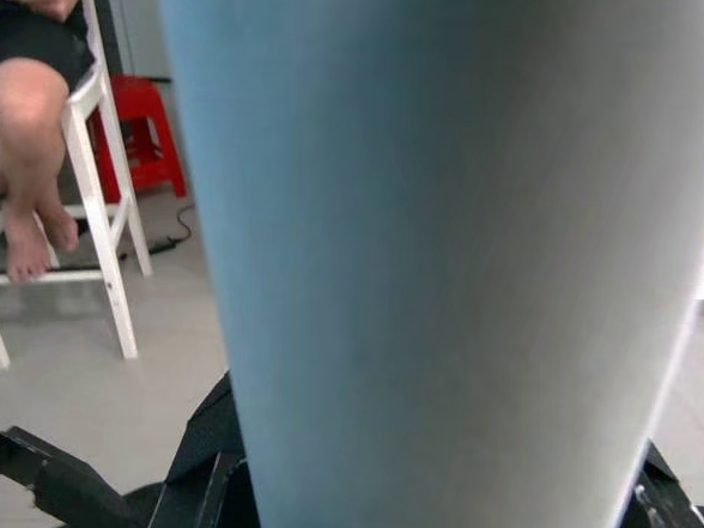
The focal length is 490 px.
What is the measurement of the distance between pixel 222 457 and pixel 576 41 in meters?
0.06

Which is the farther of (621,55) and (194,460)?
(194,460)

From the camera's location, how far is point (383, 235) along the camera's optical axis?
0.04m

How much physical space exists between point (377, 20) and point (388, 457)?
0.04m

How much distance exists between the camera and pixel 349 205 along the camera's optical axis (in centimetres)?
4.3

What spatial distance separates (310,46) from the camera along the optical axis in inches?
1.50

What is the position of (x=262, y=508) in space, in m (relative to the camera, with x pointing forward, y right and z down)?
(0.062, -0.011, 0.031)

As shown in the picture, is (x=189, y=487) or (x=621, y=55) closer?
(x=621, y=55)

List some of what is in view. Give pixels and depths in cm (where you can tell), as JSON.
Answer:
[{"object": "small red stool", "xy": [146, 144]}, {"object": "white wooden chair", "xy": [98, 216]}, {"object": "leg", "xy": [444, 252], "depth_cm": 4.3}]

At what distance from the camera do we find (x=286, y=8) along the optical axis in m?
0.04

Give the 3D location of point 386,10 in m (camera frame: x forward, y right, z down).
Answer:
(0.036, 0.003, -0.019)

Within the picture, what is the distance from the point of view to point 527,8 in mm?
36

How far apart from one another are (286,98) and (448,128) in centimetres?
1.4

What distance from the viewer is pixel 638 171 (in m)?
0.04

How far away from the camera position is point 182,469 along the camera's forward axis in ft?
0.21

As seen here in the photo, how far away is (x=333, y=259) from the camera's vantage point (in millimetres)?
45
